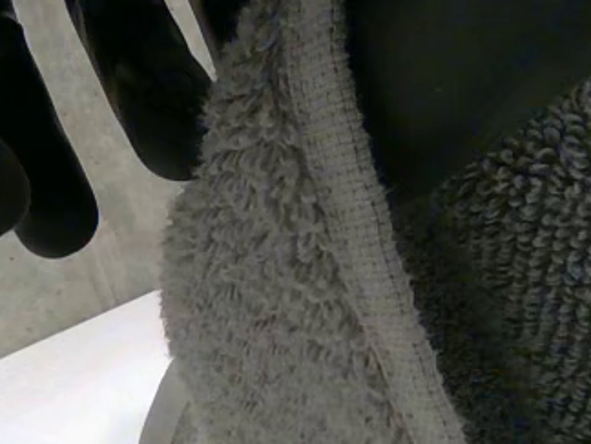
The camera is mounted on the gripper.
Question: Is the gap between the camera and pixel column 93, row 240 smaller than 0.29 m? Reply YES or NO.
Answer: NO

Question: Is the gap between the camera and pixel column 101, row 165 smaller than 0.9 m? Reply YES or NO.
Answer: YES

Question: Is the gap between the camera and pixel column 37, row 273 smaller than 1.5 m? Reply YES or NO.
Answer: YES

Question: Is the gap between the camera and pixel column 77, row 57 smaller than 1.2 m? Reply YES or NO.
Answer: YES

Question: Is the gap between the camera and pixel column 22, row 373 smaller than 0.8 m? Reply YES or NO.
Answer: YES

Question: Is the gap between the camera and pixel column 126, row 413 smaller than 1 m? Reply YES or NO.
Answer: YES

